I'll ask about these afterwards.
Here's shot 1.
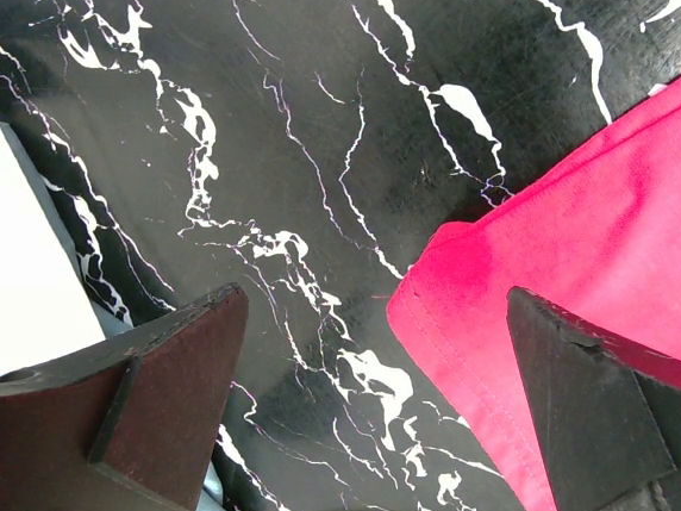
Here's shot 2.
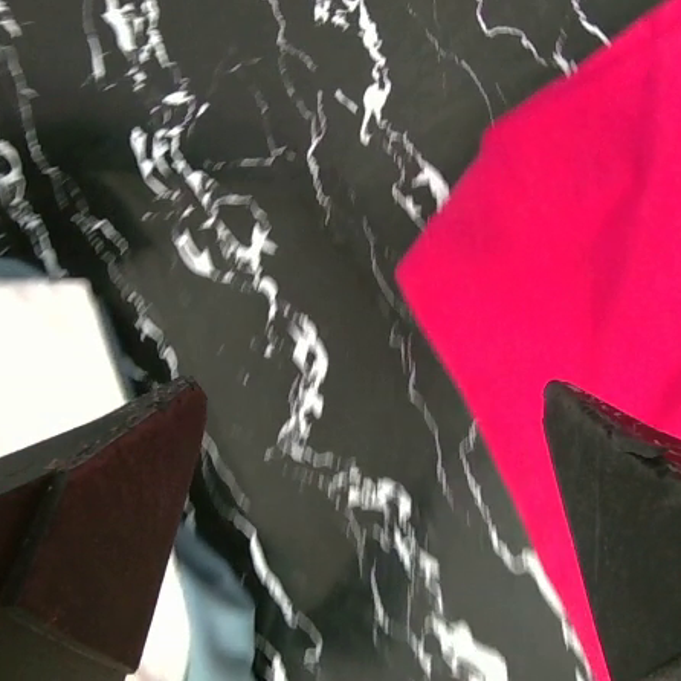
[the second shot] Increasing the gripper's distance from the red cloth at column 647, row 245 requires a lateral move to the left.
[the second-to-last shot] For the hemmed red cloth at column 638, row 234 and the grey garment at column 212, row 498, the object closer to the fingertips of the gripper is the hemmed red cloth.
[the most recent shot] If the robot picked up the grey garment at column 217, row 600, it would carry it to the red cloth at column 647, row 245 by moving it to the right in the frame.
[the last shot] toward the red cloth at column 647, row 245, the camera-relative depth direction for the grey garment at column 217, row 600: closer
